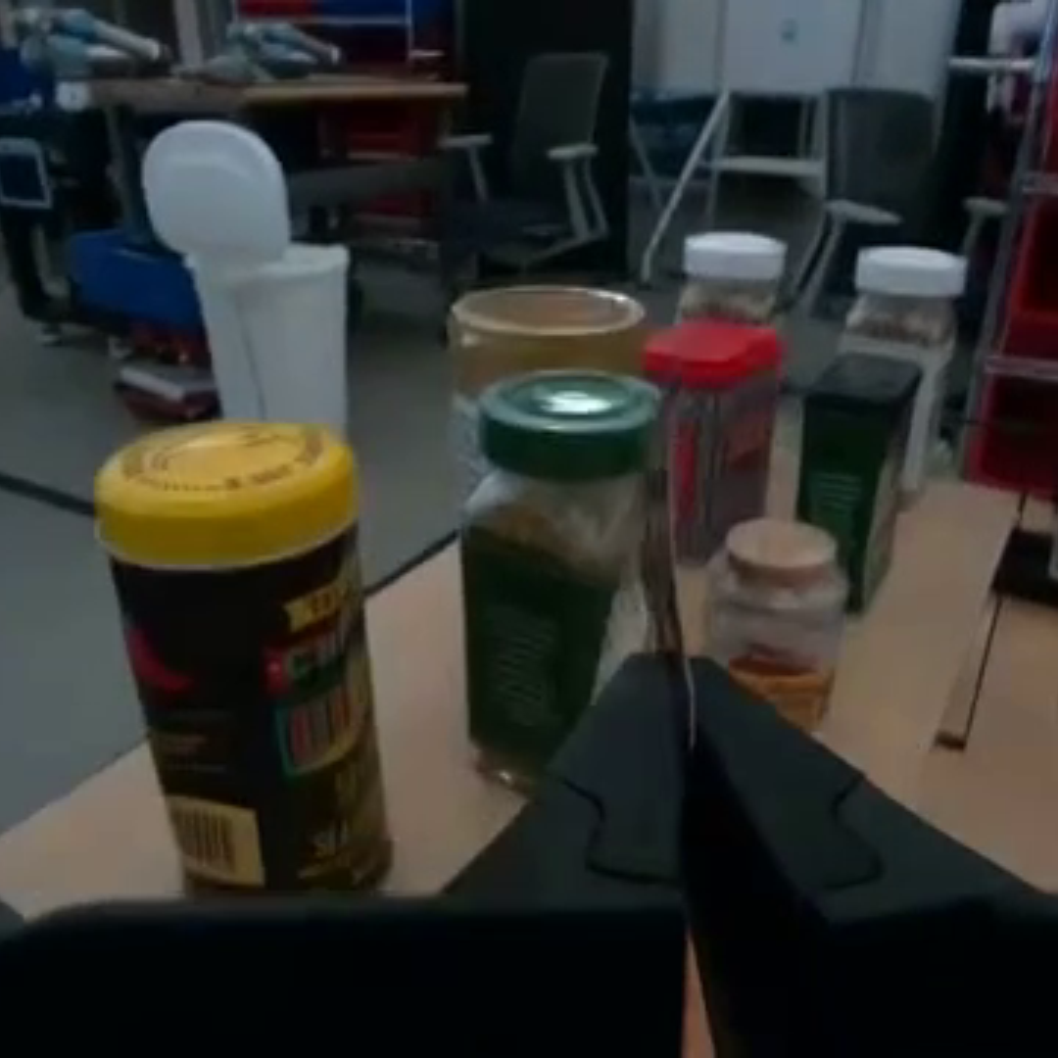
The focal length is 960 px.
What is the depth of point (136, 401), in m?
3.09
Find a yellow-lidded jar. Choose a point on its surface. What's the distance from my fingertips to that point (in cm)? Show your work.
Where the fingertips would meet: at (683, 705), depth ≈ 11.0 cm
Yellow-lidded jar: at (224, 495), depth ≈ 16.9 cm
Forward = object depth - fingertip depth = 16.9 - 11.0 = 5.9 cm
Right of the fingertips ≈ -7.6 cm
Down from the fingertips ≈ -2.7 cm
Total distance = sqrt(forward^2 + right^2 + down^2) = sqrt(5.9^2 + (-7.6)^2 + (-2.7)^2) = 10.0 cm
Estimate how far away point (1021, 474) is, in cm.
200.3
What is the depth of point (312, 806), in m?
0.20
